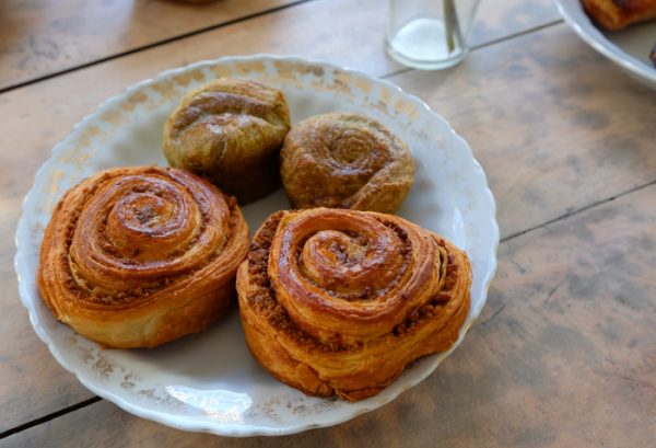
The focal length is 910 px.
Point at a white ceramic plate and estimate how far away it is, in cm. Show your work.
Pixel: (222, 351)
Edge pixels: (51, 347), (458, 137)
Size in pixels = √((458 - 51)² + (347 - 137)²) = 458 px
Real size ≈ 24.9 cm
Depth = focal length × real size / size in pixels = 910 × 24.9 / 458 = 49.5 cm
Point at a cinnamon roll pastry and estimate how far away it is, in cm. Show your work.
Pixel: (349, 298)
Edge pixels: (239, 305), (467, 291)
Size in pixels = √((467 - 239)² + (305 - 291)²) = 228 px
Real size ≈ 10.6 cm
Depth = focal length × real size / size in pixels = 910 × 10.6 / 228 = 42.3 cm
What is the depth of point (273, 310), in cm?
42.7
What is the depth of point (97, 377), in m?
0.43
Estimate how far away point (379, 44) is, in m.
0.65
